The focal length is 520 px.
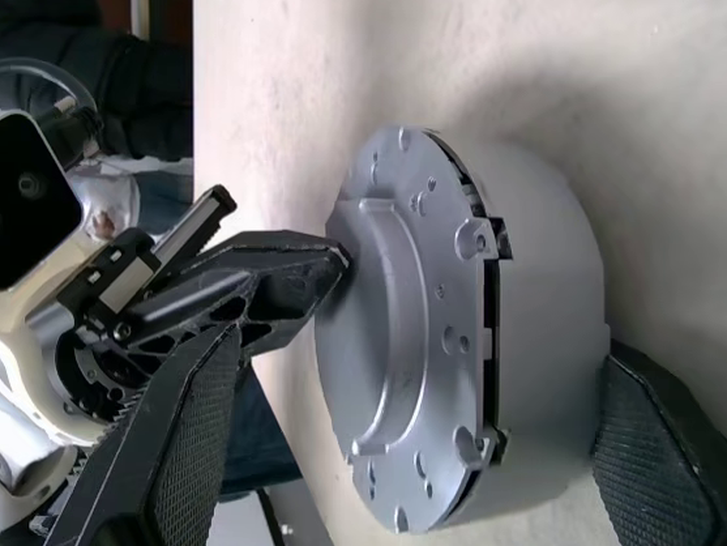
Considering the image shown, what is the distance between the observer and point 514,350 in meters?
0.082

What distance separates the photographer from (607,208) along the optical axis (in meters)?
0.100

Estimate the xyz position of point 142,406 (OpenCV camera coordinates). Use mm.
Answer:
(-31, 19, 71)

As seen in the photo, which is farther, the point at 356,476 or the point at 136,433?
the point at 356,476

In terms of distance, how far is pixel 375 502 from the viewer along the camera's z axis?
0.115 meters

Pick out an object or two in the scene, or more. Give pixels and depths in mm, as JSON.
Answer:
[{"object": "silver lid", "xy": [411, 341], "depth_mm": 100}]

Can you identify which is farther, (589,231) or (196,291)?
(196,291)

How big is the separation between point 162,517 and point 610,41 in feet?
0.363

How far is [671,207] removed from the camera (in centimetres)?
9.0

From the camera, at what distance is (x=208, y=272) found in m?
0.136

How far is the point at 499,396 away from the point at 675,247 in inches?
1.59

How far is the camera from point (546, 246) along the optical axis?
8.5 cm

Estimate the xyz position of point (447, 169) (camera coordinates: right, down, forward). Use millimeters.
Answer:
(15, -18, 91)

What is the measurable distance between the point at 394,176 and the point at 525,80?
0.136 feet

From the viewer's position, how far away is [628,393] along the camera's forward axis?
0.261 feet

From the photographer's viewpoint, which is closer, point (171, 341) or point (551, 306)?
point (551, 306)

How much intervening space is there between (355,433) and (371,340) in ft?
0.077

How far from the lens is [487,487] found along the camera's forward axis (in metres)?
0.086
